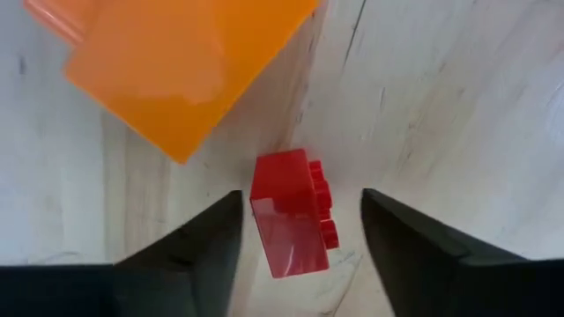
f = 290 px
What horizontal direction, left or right, takes the red block at (291, 194) to the orange block at (169, 58) in this picture?
[A] left
[B] right
Answer: [A]
Is the red block at (291, 194) too wide for a parallel gripper with a 1.1 cm stroke?
[A] Yes
[B] No
Answer: [A]
In the image, is the orange block at (169, 58) up or down from the red block at (291, 194)?
[A] up
[B] down
Answer: [A]
